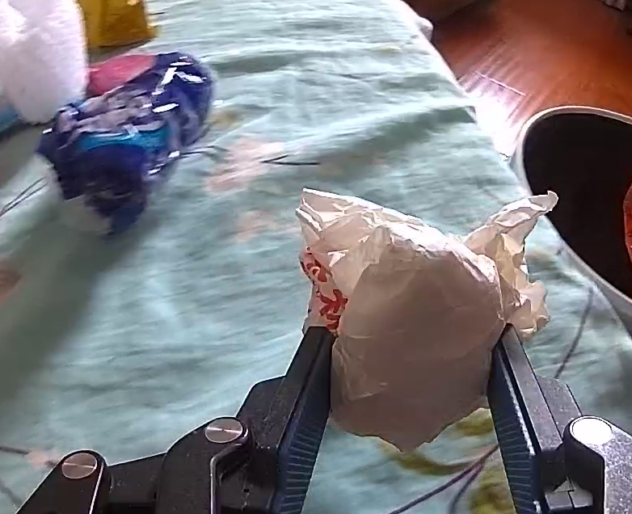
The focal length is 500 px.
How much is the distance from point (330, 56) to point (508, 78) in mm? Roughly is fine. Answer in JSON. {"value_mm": 1137}
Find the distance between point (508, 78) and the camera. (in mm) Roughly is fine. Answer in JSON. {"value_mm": 1234}
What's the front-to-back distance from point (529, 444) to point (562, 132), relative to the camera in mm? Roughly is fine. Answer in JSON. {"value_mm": 238}
